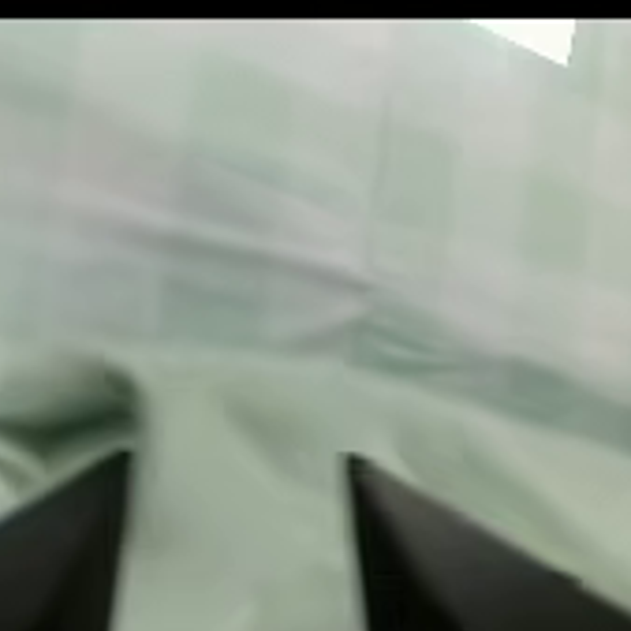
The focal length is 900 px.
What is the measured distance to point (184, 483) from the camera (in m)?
0.287

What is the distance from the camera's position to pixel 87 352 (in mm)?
269

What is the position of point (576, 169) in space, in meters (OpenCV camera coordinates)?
(0.110, -0.061, 0.389)

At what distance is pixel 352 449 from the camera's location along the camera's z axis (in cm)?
32.3

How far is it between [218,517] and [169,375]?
0.166ft

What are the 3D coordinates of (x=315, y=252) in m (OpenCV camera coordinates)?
(0.000, -0.022, 0.316)

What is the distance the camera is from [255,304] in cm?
30.2

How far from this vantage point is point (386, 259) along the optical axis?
1.093 feet

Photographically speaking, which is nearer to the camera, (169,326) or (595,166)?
(169,326)

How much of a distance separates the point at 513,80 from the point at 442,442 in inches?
5.85

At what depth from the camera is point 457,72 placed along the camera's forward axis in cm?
35.5

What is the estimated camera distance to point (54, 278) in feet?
0.868

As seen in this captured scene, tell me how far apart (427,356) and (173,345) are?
0.105m

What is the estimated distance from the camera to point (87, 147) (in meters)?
0.272

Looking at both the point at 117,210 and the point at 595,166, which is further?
the point at 595,166

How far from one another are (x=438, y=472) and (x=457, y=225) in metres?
0.095

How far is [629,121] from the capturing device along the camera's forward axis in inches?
16.06

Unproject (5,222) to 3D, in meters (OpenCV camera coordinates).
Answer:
(-0.090, -0.027, 0.257)

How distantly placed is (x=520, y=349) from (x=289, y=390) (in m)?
0.110

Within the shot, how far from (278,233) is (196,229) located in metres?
0.031
